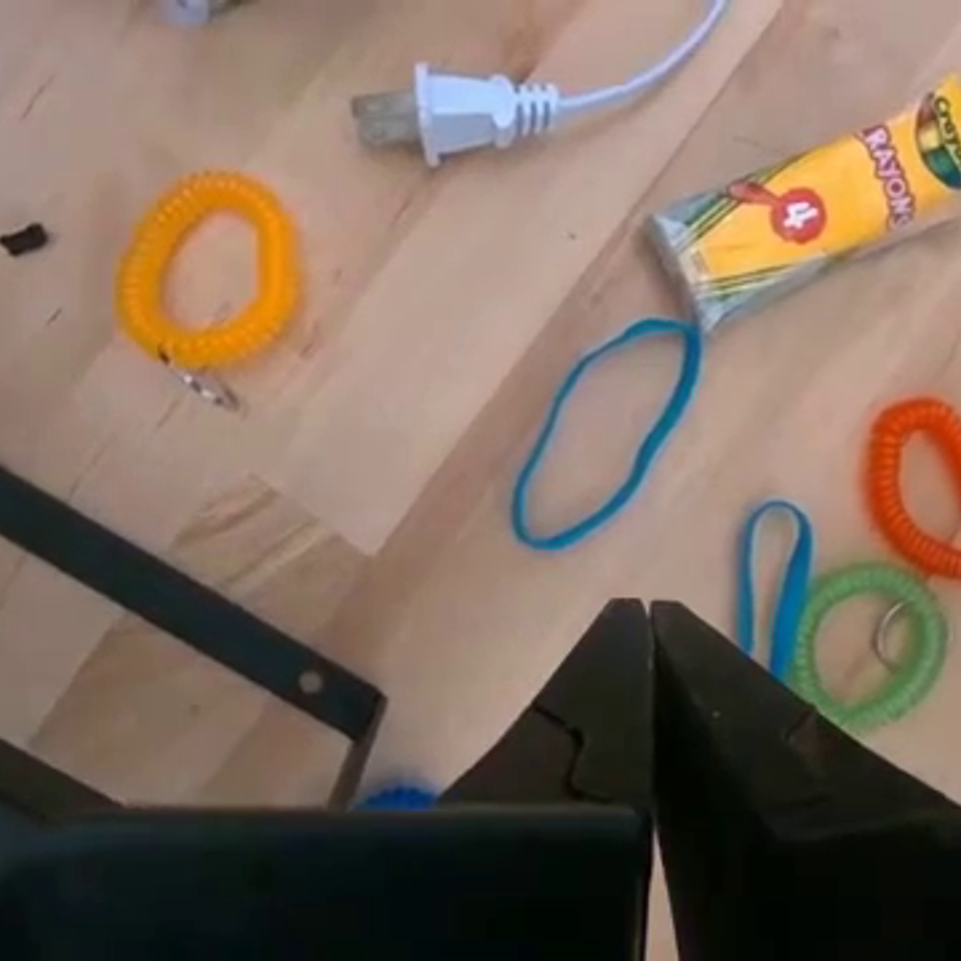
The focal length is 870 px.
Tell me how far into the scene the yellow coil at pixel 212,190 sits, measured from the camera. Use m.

0.234 m

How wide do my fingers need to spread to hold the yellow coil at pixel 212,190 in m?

0.047 m

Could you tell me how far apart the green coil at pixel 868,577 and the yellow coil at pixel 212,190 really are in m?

0.216 m

